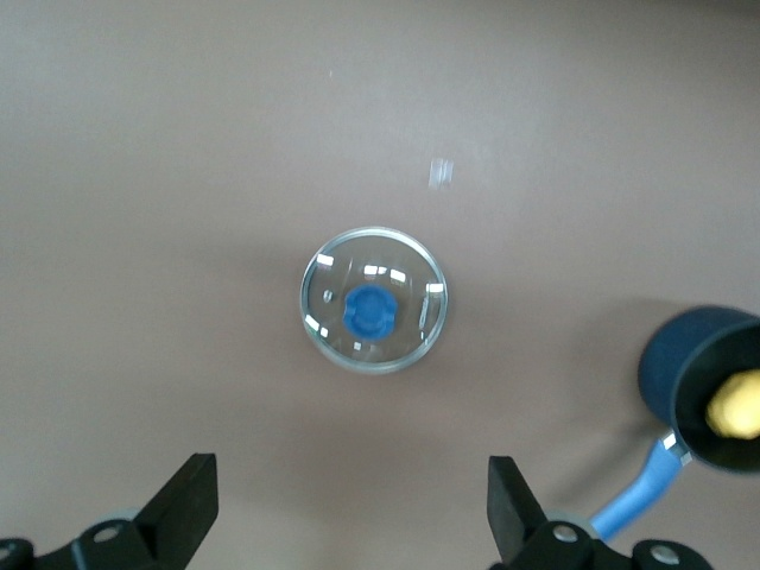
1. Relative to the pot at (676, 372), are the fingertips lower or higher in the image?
Lower.
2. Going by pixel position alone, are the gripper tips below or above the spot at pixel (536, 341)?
Below.
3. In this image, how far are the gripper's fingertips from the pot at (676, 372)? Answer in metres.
0.430 meters.
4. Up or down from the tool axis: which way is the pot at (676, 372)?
Down.
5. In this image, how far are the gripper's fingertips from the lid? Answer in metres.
0.326 meters.
